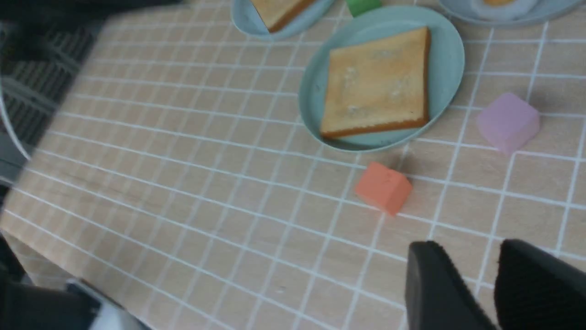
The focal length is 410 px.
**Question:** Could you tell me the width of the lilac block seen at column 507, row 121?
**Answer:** About 4.6 cm.

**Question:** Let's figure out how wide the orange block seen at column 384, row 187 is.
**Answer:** About 4.7 cm.

